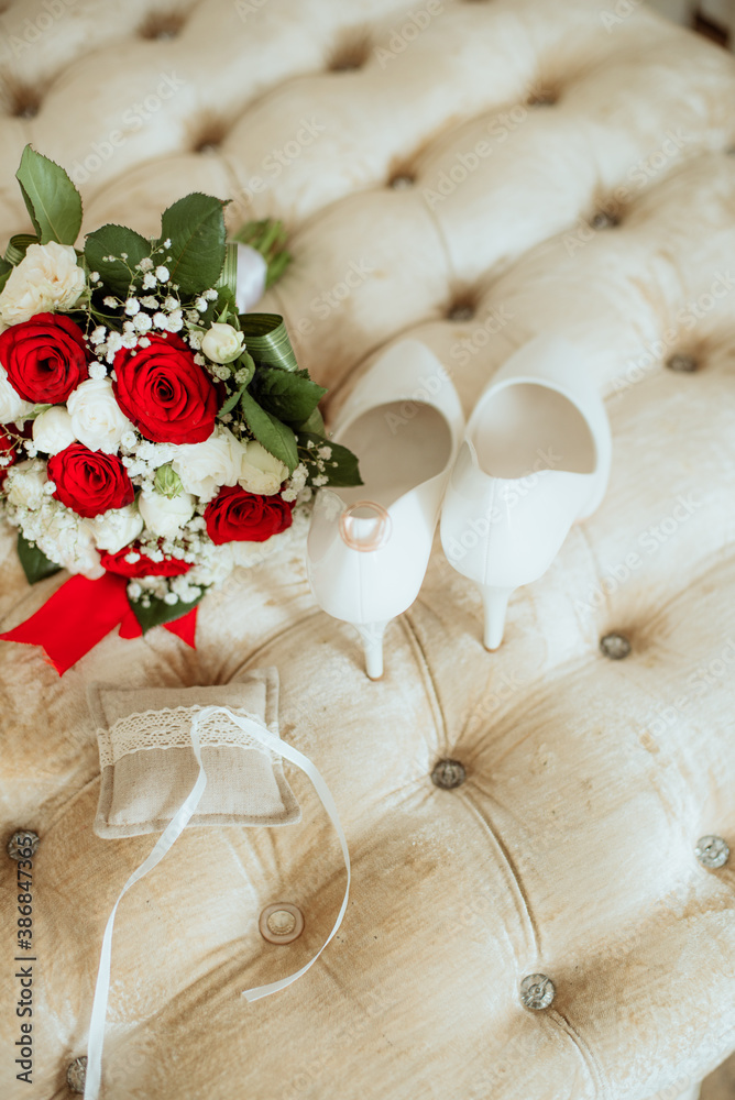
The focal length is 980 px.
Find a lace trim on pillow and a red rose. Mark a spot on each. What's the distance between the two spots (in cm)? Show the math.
Lace trim on pillow: at (176, 733), depth ≈ 58.3 cm
Red rose: at (166, 392), depth ≈ 53.3 cm
Offset in the image plane ≈ 19.4 cm
Depth offset = 58.3 − 53.3 = 5.0 cm
Distance = √(offset in the image plane² + depth offset²) = √(19.4² + 5.0²) = 20.0 cm
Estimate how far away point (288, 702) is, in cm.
61.9
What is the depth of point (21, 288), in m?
0.53
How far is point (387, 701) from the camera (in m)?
0.62
